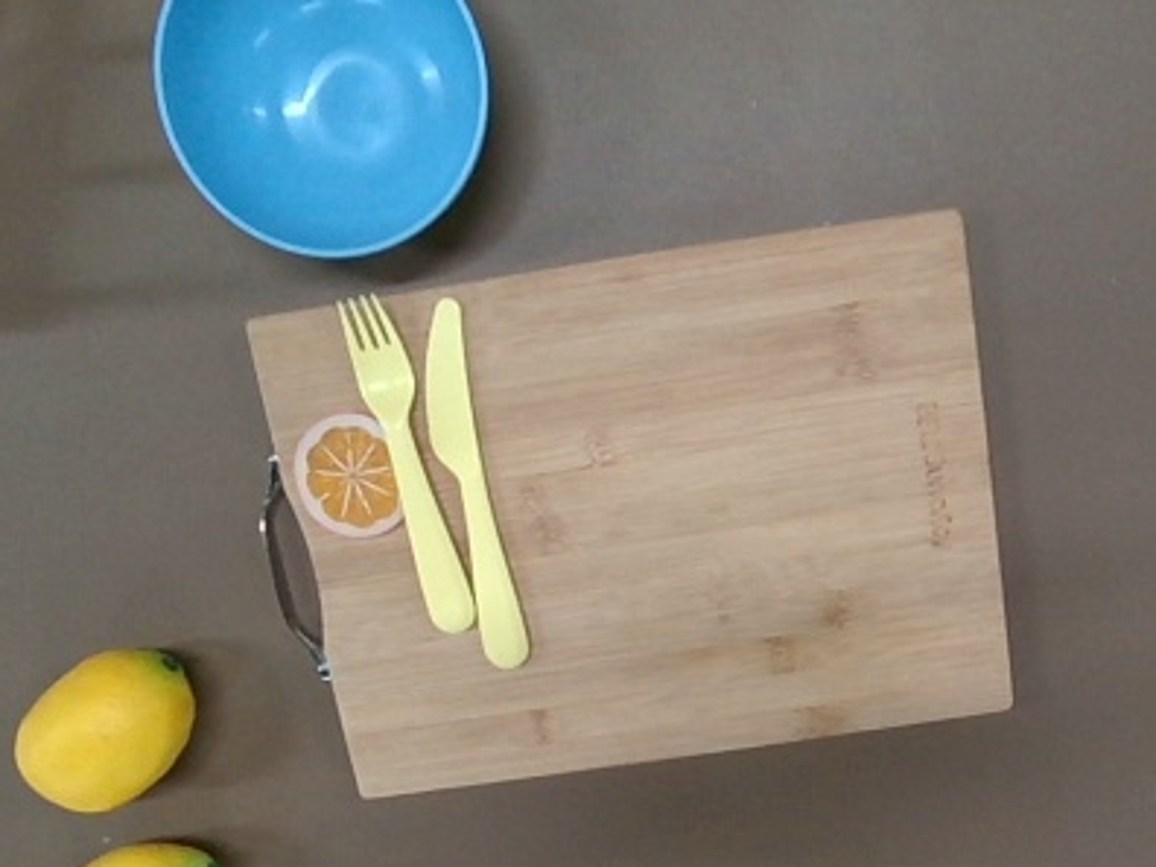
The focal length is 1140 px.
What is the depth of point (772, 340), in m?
0.516
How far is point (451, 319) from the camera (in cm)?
51.1
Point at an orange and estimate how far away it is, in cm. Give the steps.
Position in the image: (343, 459)
Endpoints: (329, 420), (358, 536)
Size in the image = √((358 - 329)² + (536 - 420)²) = 120 px
Physical size ≈ 5.5 cm
Distance = focal length · physical size / size in the image = 1140 · 5.5 / 120 = 52.2 cm
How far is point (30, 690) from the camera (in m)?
0.562
